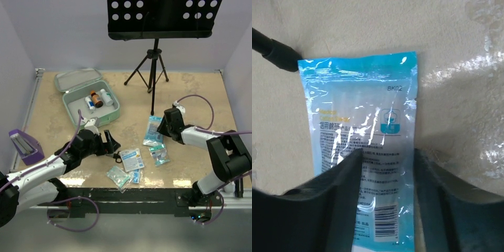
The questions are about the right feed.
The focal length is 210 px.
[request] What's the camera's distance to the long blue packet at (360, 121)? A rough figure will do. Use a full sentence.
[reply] Looking through the camera, the long blue packet at (360, 121) is about 15 cm away.
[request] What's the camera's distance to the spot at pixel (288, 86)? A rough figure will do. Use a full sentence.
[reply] Looking through the camera, the spot at pixel (288, 86) is about 18 cm away.
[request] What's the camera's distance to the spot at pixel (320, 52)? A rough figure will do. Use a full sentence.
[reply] Looking through the camera, the spot at pixel (320, 52) is about 17 cm away.
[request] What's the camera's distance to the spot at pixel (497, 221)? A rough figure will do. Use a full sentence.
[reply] Looking through the camera, the spot at pixel (497, 221) is about 4 cm away.
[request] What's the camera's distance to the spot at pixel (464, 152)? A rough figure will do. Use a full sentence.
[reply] Looking through the camera, the spot at pixel (464, 152) is about 14 cm away.
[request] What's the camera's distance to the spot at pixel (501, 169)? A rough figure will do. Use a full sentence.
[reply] Looking through the camera, the spot at pixel (501, 169) is about 13 cm away.
